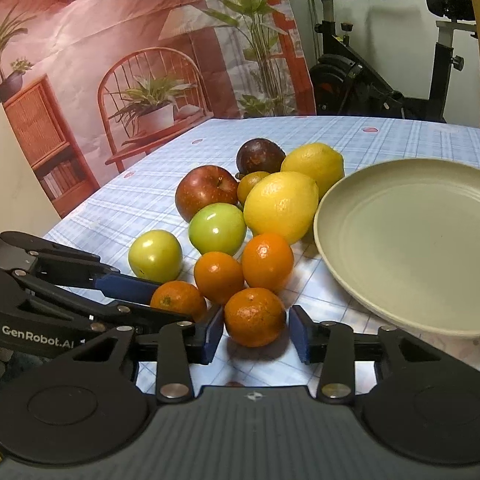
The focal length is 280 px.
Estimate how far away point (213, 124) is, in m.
0.652
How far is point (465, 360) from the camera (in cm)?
11.4
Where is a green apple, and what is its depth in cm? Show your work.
Location: (218, 227)
Edges: (188, 228), (246, 229)
Span in the image = √((246 - 188)² + (229 - 228)²) = 58 px
Real span ≈ 4.7 cm
Distance from the camera = focal length · real span / span in the image = 280 · 4.7 / 58 = 22.7 cm
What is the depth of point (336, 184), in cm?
23.2
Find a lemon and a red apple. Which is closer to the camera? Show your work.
Lemon: pixel (282, 204), depth ≈ 20.1 cm
Red apple: pixel (206, 185), depth ≈ 24.7 cm
Comparison: 20.1 < 24.7
Closer: lemon
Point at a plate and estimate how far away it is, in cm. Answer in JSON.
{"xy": [440, 247], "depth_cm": 17.7}
